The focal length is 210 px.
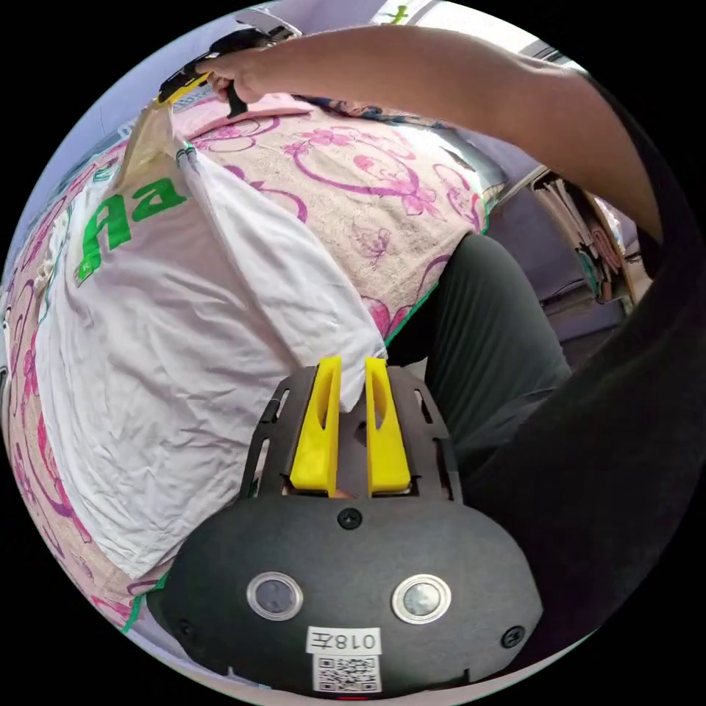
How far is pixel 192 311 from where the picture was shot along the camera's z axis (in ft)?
0.563

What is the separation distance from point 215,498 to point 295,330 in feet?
0.679

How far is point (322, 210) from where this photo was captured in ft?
0.827

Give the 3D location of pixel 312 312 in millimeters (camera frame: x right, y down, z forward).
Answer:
(-46, -51, 218)

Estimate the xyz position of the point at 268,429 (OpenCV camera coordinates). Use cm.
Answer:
(-3.5, 2.8, 7.7)

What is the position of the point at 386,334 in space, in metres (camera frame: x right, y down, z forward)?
(0.047, -0.038, 0.308)

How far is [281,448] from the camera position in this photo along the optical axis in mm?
70

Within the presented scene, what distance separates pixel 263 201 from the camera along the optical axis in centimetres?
22.2

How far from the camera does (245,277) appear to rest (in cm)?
19.1

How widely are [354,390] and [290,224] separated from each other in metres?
0.223

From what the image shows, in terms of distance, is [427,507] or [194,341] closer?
[427,507]

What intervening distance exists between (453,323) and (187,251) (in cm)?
41.0

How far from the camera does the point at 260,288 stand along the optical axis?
197 millimetres

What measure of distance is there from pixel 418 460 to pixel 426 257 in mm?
357

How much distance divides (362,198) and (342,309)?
21.8 centimetres

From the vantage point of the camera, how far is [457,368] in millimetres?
303

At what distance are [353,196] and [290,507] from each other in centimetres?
38.8

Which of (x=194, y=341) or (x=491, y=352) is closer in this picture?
(x=194, y=341)

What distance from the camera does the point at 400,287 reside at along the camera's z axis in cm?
30.7

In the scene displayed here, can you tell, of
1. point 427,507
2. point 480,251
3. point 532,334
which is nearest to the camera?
point 427,507

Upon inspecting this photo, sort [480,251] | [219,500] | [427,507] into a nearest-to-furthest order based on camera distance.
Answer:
[427,507] < [219,500] < [480,251]

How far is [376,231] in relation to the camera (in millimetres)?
283
